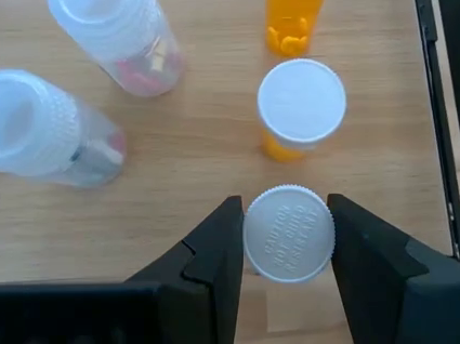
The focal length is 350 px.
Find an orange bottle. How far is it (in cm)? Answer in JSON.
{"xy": [288, 233], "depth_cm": 9.3}
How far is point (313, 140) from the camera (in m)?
0.101
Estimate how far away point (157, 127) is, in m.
0.164
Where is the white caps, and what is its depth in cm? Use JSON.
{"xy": [301, 101], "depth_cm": 10.3}
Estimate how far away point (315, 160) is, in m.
0.162
